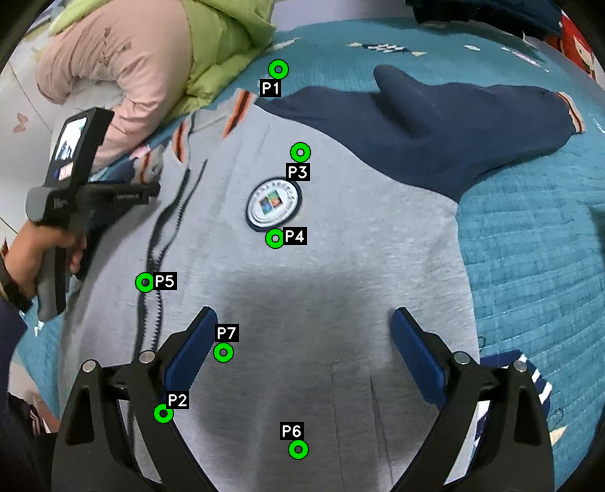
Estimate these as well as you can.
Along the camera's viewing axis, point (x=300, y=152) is 0.199m out.
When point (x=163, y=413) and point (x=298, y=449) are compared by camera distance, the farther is point (x=298, y=449).
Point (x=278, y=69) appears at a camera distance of 0.347m.
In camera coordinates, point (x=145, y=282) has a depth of 0.175m.
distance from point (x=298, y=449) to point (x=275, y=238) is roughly 0.137m
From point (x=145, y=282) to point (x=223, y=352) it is 0.108m.
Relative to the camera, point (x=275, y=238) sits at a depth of 0.163m.
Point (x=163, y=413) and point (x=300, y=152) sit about 0.206m from each other.
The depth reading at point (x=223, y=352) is 0.132m.
